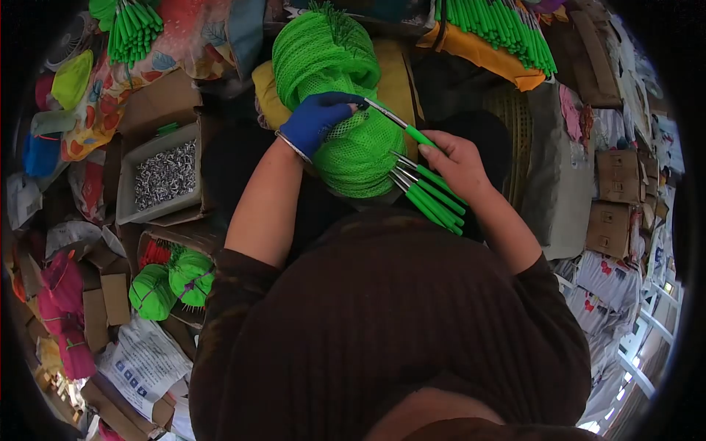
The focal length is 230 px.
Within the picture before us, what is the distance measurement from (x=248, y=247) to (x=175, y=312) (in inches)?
31.13

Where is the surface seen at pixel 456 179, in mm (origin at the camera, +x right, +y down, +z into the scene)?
(141, -65, 261)

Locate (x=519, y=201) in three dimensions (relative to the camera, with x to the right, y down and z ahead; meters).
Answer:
(0.560, -0.093, 0.567)

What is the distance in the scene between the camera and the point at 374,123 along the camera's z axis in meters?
0.324

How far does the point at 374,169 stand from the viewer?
1.270 ft

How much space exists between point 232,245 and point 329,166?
212mm

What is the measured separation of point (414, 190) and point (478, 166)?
0.142m

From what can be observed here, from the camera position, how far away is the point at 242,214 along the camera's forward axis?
11.00 inches

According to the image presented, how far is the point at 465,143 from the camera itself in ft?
0.816

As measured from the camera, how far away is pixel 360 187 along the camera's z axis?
42.6 centimetres

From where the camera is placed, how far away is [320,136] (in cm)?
28.5

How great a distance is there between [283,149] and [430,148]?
7.71 inches

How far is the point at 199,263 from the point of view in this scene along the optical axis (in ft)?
1.917

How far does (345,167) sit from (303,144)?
0.384 feet

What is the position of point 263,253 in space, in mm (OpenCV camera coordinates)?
(-105, 30, 269)

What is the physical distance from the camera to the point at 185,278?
544mm

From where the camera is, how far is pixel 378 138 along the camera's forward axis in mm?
341
